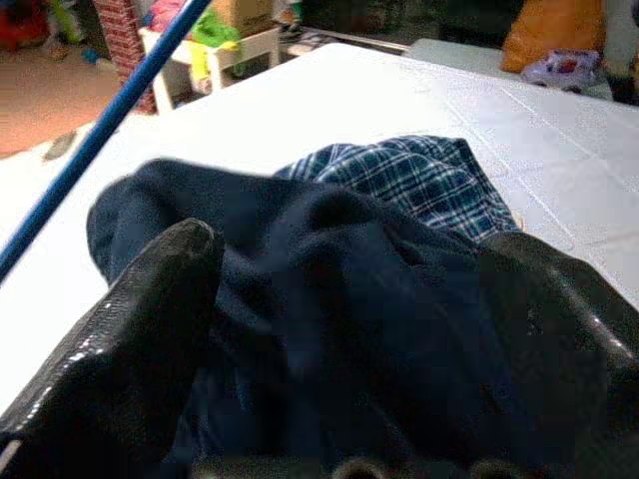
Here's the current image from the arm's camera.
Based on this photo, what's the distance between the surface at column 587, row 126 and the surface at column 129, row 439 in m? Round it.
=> 0.64 m
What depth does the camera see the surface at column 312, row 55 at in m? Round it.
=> 0.69 m
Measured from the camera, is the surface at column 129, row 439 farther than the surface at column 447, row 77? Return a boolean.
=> False
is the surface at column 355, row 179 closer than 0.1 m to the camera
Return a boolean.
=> False
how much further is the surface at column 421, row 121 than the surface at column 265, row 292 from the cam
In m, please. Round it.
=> 0.41 m
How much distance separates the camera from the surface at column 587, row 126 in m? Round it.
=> 0.54 m
